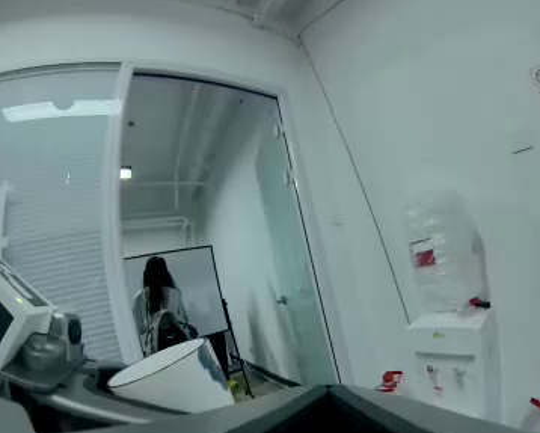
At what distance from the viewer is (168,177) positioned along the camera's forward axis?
3.923 meters

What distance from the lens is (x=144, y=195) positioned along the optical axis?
13.204 ft

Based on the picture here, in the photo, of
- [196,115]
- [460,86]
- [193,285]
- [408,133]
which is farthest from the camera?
[196,115]

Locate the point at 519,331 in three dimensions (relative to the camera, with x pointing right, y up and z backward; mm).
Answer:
(950, -410, -464)

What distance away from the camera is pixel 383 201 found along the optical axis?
1.105 meters

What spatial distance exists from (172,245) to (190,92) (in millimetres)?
2536

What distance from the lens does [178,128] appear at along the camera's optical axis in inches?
125.80

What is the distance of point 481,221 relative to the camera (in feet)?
2.201

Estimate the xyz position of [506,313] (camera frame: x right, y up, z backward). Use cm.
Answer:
(91.3, -34.6, -53.0)

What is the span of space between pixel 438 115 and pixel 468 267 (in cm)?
72.2

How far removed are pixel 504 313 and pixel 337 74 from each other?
1693 millimetres

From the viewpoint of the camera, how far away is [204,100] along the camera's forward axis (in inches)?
110.82

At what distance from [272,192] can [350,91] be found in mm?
1063

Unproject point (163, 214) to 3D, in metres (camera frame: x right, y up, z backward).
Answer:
(-1.965, 0.072, -4.309)

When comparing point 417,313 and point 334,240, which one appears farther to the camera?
point 334,240

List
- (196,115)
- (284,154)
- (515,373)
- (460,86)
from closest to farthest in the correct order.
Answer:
(515,373), (460,86), (284,154), (196,115)

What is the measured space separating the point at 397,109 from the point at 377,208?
54.5 cm

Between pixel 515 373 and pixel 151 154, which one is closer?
pixel 515 373

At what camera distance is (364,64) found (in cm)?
124.9

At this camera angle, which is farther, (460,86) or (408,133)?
(408,133)

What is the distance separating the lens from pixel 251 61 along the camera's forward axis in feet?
5.064

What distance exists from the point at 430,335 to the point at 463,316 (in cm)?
14.6

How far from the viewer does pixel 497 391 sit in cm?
43.2
